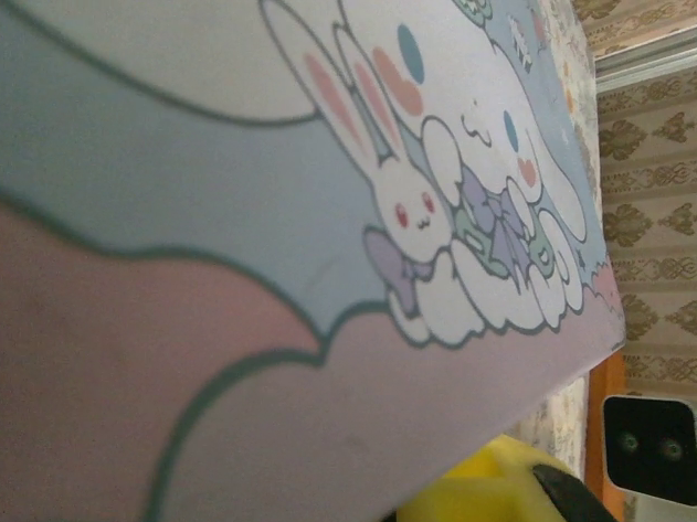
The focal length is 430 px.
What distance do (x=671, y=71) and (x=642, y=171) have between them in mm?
156

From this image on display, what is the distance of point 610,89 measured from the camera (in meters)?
0.700

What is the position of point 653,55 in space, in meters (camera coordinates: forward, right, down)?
(0.644, 0.462, -0.311)

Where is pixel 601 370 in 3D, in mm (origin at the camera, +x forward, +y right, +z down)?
(499, 298, 129)

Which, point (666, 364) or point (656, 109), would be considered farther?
point (656, 109)

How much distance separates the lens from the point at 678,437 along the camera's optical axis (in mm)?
181

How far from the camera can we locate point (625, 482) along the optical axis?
189mm

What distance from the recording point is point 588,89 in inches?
24.12

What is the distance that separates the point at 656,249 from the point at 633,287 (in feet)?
0.206

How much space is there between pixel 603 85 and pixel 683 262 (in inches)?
12.25

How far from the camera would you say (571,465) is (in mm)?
420

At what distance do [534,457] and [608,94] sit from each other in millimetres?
812

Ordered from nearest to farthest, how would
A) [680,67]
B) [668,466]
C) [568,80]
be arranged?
[668,466], [568,80], [680,67]

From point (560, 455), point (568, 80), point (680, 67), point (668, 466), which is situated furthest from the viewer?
point (680, 67)

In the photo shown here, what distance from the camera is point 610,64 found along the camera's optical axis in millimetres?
680

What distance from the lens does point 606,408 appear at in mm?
206

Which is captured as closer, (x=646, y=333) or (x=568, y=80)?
(x=568, y=80)

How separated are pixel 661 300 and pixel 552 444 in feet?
1.209

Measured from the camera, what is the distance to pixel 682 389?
56.9 centimetres

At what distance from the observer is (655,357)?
597 millimetres

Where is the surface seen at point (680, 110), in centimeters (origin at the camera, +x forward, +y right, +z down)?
(63.2, 49.6, -22.4)
